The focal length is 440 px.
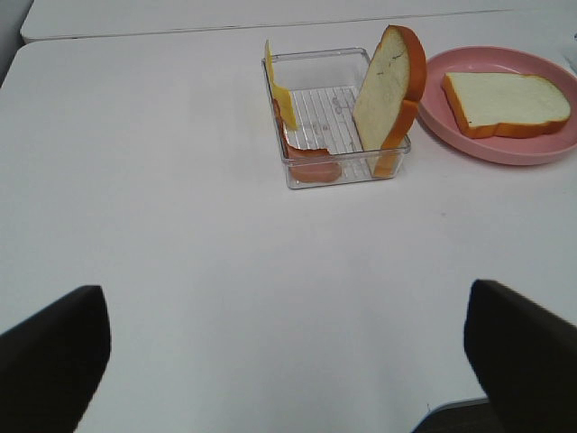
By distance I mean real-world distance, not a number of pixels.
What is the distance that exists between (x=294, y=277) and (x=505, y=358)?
313mm

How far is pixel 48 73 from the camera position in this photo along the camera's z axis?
61.1cm

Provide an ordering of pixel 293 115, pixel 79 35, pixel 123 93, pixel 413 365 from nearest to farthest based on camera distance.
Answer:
pixel 413 365, pixel 293 115, pixel 123 93, pixel 79 35

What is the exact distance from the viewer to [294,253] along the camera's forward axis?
427mm

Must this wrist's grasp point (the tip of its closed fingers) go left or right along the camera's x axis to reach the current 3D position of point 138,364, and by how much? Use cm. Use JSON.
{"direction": "left", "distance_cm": 11.8}

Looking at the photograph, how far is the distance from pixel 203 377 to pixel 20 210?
26.4cm

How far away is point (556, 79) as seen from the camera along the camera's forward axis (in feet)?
1.86

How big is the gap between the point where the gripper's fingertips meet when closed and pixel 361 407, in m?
0.26

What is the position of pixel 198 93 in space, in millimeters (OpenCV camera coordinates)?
(-116, -136, 586)

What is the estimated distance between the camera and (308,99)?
580 millimetres

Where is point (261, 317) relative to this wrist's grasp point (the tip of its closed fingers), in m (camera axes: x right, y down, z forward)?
(-0.021, 0.072, 0.264)

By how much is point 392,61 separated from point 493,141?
17.2 cm

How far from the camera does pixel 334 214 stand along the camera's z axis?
0.46 meters

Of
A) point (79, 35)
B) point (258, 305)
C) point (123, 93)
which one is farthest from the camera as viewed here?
point (79, 35)

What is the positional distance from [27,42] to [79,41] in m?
0.08

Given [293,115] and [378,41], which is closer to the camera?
[293,115]

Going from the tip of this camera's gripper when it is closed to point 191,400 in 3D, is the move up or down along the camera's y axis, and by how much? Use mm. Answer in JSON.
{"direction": "down", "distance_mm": 123}

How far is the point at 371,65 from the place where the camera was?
19.48 inches

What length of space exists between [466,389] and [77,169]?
17.25 inches

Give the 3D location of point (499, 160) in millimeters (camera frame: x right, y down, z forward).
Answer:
(233, -40, 492)

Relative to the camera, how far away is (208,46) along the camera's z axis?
2.164 ft

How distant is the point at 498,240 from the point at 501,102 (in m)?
0.19

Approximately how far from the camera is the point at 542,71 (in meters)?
0.58

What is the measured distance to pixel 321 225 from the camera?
1.473ft

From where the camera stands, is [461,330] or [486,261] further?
[486,261]

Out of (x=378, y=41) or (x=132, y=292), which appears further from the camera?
(x=378, y=41)

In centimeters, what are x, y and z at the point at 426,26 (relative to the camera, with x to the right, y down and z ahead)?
(21.9, -26.5, 70.0)
